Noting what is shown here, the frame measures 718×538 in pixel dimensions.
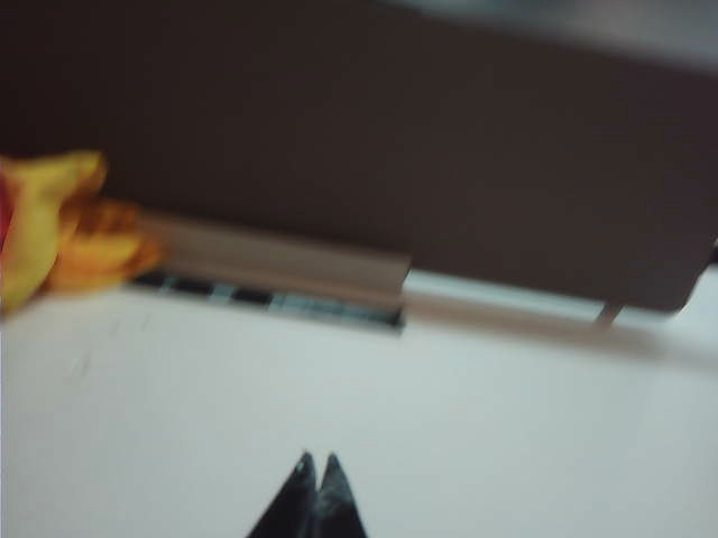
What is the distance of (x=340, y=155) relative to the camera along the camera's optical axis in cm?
65.5

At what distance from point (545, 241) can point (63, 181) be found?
60.8 cm

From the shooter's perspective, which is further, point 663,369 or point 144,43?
point 663,369

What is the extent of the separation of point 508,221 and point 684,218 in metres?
0.234

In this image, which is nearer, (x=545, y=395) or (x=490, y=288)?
(x=545, y=395)

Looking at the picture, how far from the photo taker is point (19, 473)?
35.6cm

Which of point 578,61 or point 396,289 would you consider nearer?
point 578,61

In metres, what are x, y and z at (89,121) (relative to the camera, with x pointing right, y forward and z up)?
(-0.351, 0.644, 0.187)

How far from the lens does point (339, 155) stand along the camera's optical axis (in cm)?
65.6

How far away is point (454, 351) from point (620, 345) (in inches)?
9.96

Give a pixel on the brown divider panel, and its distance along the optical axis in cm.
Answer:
(450, 167), 66.0 cm

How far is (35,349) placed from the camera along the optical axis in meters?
0.481

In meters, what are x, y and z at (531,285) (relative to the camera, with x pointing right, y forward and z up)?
(0.234, 0.734, -0.021)

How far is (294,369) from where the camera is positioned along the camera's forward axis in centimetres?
52.1

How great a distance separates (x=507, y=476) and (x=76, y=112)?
2.111 ft

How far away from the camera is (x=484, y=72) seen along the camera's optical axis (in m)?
0.608

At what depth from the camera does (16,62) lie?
0.616 metres

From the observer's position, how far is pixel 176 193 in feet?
2.240
